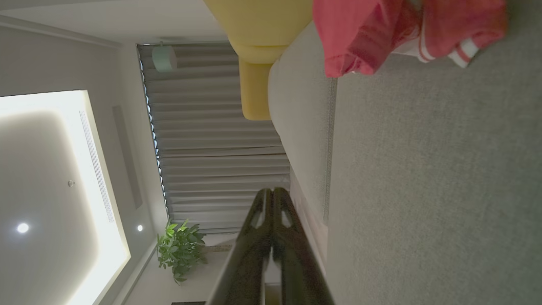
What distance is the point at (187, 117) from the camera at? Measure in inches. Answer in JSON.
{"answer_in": 141.7}
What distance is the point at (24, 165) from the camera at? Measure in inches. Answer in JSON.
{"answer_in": 82.4}
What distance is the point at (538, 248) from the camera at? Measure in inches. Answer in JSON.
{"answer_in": 3.9}
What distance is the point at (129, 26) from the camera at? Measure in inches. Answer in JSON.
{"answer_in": 91.4}
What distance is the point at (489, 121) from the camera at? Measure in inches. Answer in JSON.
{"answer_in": 4.9}
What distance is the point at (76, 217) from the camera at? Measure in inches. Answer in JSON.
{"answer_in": 103.7}
